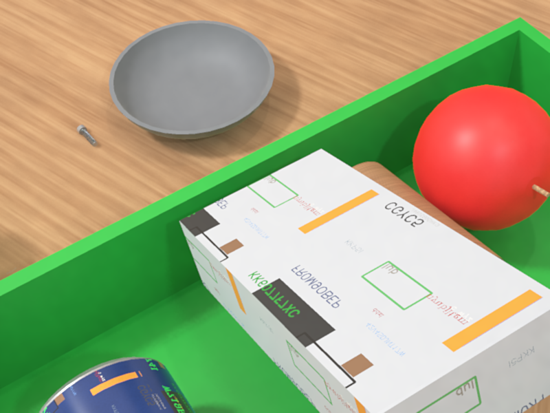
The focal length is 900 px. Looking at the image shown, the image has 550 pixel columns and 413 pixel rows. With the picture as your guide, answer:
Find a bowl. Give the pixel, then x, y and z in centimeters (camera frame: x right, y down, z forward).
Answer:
(192, 79), at (-5.8, -8.9, 63.0)

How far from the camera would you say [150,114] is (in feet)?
1.994

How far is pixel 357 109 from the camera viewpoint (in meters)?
0.504

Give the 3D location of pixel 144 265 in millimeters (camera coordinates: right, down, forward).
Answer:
(-71, 32, 484)

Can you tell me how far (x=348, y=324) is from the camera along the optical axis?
0.345m

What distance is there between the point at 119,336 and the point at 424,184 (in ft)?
0.619

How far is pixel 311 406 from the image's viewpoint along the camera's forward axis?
0.470 meters

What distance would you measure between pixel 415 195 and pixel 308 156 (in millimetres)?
65

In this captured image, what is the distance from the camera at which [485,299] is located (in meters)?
0.336

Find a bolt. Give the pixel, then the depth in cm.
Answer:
(84, 132), 60.1 cm

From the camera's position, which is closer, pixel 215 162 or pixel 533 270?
pixel 533 270

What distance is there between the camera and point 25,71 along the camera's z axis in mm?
650

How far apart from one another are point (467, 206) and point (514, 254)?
7.1cm

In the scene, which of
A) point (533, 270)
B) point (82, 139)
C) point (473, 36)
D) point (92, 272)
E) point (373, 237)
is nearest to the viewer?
point (373, 237)

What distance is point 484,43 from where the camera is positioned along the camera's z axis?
0.534 metres

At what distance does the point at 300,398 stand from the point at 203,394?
0.169 feet

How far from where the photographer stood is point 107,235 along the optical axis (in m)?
0.456

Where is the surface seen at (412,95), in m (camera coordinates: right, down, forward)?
(0.080, -0.064, 0.522)

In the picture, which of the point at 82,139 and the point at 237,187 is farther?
the point at 82,139
